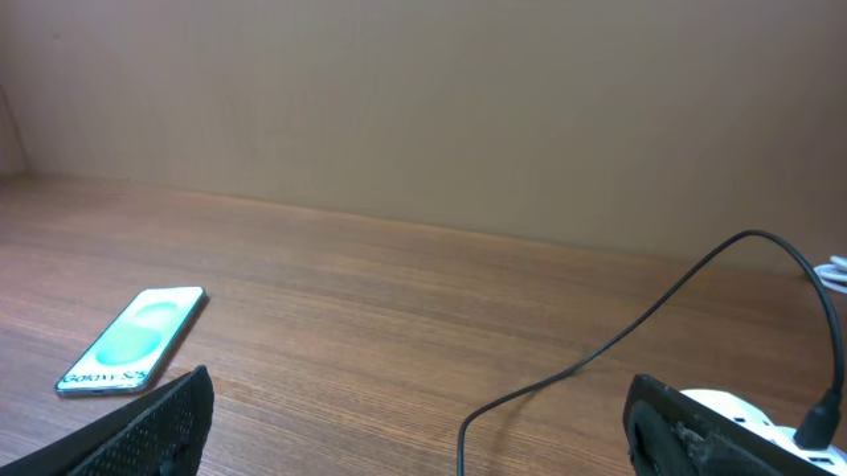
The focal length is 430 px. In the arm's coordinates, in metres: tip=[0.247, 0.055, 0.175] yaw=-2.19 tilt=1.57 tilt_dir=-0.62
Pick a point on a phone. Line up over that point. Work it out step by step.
Phone: pixel (115, 368)
Where the gripper would land: below the image
Offset right in the image: about -0.245 m
Offset up in the image: about 0.197 m
Image right, in the arm's axes = (cos(yaw), sin(yaw)) = (cos(-2.19), sin(-2.19)) = (-0.580, -0.814)
Image up, in the arm's axes = (-sin(yaw), cos(yaw)) = (0.814, -0.580)
Move = offset right * image right + offset up * image up = -0.245 * (-0.580, -0.814) + 0.197 * (0.814, -0.580) = (0.302, 0.085) m
Target = tip + move = (0.247, 0.055) + (0.302, 0.085) = (0.549, 0.140) m
Length of the move = sqrt(0.302^2 + 0.085^2) = 0.314 m
Lined up already (within 0.02 m)? 0.314 >= 0.02, so no
